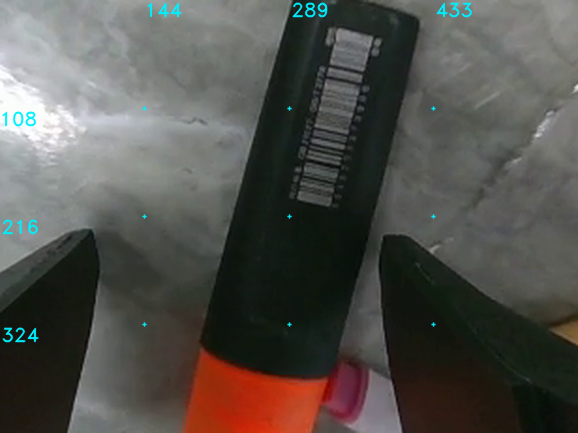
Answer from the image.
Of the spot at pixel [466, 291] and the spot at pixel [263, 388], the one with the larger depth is the spot at pixel [263, 388].
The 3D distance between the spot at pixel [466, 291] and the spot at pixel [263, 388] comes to 0.051 meters.
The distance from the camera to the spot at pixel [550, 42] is 0.144 meters.
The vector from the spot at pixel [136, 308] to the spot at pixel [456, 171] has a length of 0.073 meters.
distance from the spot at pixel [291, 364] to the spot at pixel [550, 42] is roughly 0.081 meters
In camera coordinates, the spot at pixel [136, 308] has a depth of 0.159 meters.
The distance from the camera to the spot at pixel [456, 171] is 0.152 meters.
